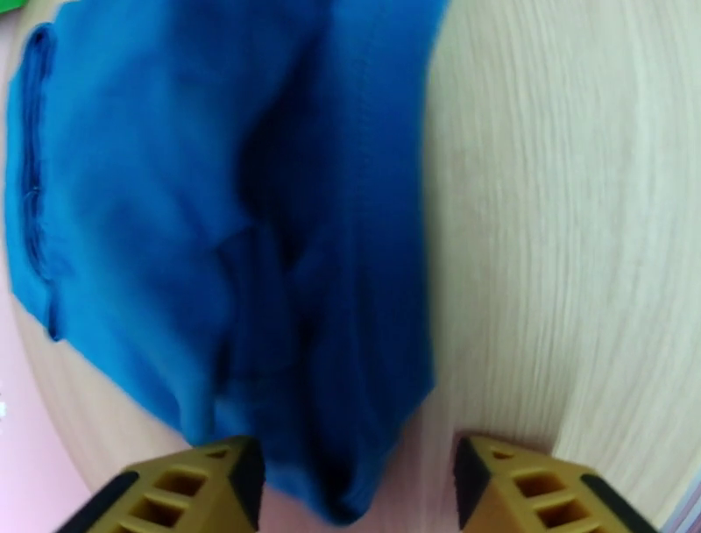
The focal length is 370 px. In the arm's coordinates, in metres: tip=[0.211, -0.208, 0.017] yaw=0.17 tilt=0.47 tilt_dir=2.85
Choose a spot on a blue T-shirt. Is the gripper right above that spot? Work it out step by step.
Blue T-shirt: at (215, 226)
Spot straight below the gripper: (375, 438)
Offset right in the image: about -0.046 m
Offset up in the image: about 0.057 m
Image right, in the arm's axes = (cos(yaw), sin(yaw)) = (cos(0.17), sin(0.17)) = (0.986, 0.169)
Image up, in the arm's axes = (-sin(yaw), cos(yaw)) = (-0.169, 0.986)
Move = offset right * image right + offset up * image up = -0.046 * (0.986, 0.169) + 0.057 * (-0.169, 0.986) = (-0.055, 0.048) m
New position = tip + move = (0.211, -0.208) + (-0.055, 0.048) = (0.156, -0.160) m
Length of the move = sqrt((-0.055)^2 + 0.048^2) = 0.073 m
Lined up (within 0.02 m)? 0.073 >= 0.02, so no
